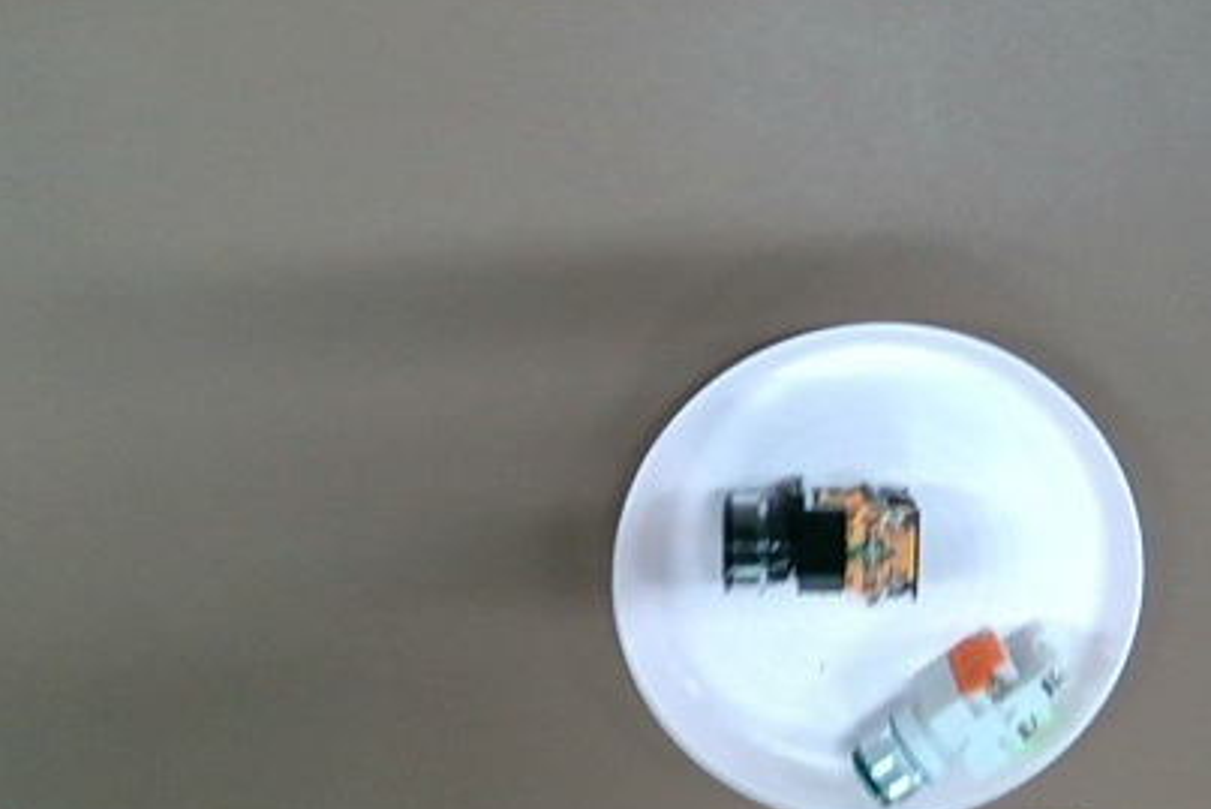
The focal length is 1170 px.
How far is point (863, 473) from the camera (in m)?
0.413
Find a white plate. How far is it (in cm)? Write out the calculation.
Position in the image: (767, 684)
Edge pixels: (614, 575), (1140, 575)
Size in the image = 1140 - 614 = 526 px
Real size ≈ 18.6 cm
Depth = focal length · real size / size in the image = 1170 · 18.6 / 526 = 41.4 cm
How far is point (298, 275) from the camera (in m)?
0.404
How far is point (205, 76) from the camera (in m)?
0.390
